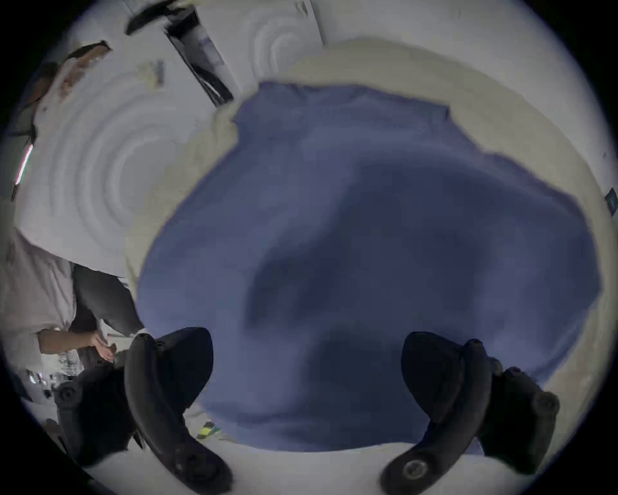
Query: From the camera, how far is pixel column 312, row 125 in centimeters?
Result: 18.5
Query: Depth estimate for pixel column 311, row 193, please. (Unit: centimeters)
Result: 15.3
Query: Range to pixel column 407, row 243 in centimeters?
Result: 11.9
